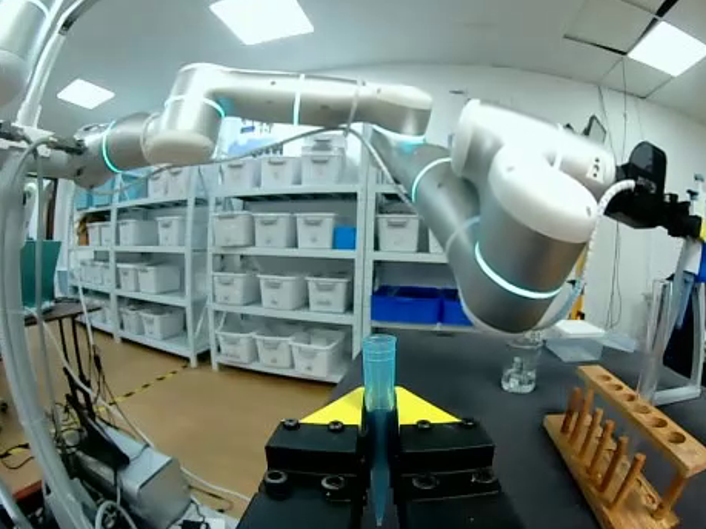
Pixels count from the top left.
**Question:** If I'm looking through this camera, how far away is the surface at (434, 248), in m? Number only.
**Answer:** 1.941

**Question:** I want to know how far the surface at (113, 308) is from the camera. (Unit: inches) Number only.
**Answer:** 101.7

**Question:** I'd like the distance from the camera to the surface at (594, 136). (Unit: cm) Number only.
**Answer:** 139.8

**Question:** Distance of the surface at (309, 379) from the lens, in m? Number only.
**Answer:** 2.232

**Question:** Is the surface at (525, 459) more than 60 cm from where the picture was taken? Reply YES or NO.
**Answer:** NO

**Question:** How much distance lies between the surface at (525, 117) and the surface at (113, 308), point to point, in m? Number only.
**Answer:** 3.518

